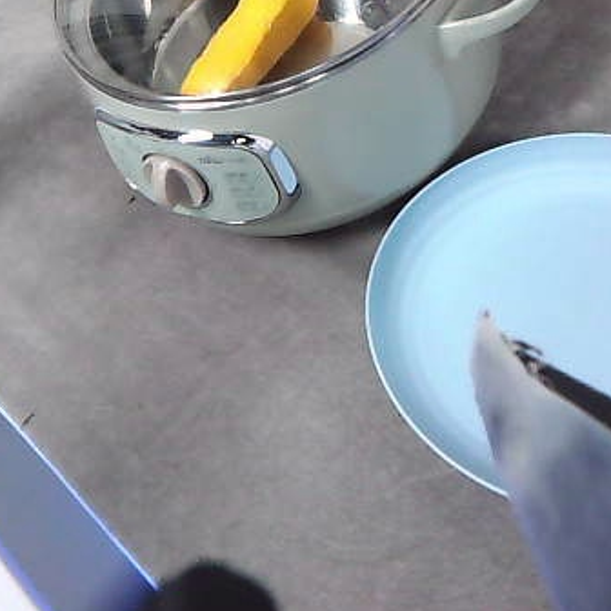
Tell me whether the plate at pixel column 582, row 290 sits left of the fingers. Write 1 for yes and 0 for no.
0
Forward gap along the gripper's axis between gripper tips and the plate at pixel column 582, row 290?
24.8 centimeters
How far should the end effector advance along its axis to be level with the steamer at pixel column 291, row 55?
39.3 centimeters
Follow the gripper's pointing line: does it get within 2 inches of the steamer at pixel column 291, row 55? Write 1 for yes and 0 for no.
0
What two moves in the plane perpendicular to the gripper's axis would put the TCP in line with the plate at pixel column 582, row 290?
19.2 centimeters to the right, 11.9 centimeters down
